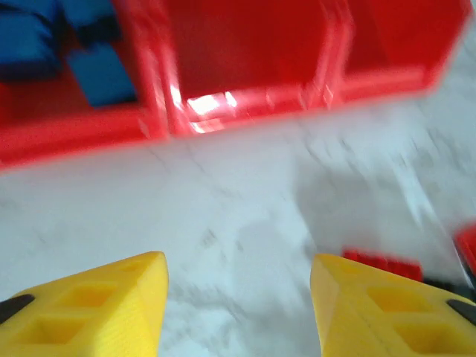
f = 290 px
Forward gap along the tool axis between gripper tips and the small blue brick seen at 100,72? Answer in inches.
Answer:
Roughly 5.4 inches
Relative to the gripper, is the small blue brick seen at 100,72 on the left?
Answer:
Yes
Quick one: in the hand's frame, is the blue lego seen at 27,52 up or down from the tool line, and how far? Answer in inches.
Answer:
2.0 inches up
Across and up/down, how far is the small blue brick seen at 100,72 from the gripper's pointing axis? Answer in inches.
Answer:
3.8 inches left / 1.5 inches up
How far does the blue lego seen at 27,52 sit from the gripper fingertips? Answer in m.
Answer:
Roughly 0.202 metres
